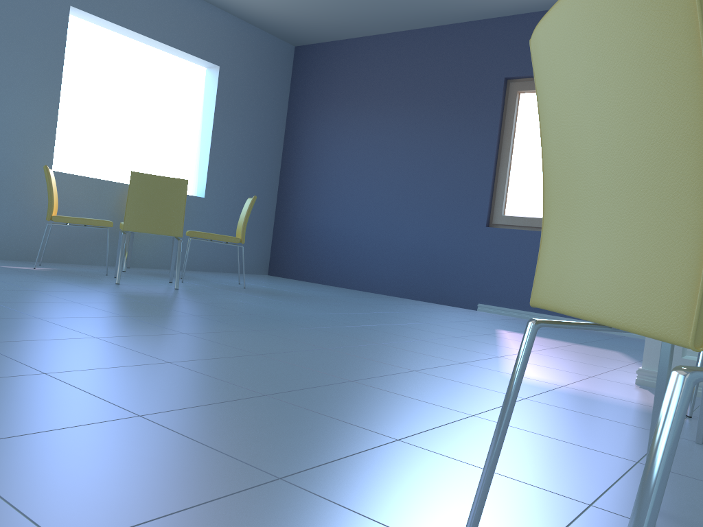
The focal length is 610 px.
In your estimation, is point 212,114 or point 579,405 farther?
point 212,114

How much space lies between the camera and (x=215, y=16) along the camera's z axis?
18.8 ft

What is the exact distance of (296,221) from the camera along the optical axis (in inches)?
253

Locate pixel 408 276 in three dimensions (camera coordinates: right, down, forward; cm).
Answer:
(52, 12, 557)

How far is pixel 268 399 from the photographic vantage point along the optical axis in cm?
146

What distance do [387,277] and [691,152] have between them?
5190mm

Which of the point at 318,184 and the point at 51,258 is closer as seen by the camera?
the point at 51,258

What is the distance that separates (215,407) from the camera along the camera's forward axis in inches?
52.8

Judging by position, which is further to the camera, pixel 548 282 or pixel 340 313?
pixel 340 313

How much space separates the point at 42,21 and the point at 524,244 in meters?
4.05

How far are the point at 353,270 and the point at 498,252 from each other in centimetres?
151

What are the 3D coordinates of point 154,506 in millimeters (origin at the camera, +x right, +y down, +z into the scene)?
(-268, 331, 831)

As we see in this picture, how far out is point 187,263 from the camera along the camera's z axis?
19.0 ft

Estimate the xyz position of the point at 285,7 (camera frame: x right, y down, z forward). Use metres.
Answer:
(-0.60, -2.33, 5.53)

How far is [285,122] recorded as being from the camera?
6.62m

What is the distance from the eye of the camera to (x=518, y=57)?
5049 millimetres

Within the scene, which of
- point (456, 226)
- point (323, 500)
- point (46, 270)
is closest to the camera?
point (323, 500)

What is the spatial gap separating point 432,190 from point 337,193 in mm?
1094

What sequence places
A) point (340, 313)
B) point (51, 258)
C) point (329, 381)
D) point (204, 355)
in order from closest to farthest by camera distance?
point (329, 381), point (204, 355), point (340, 313), point (51, 258)

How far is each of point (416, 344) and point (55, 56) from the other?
3.71 metres

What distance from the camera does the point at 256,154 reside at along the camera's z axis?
249 inches

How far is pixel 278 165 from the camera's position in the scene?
660cm

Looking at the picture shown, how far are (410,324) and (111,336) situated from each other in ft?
6.01
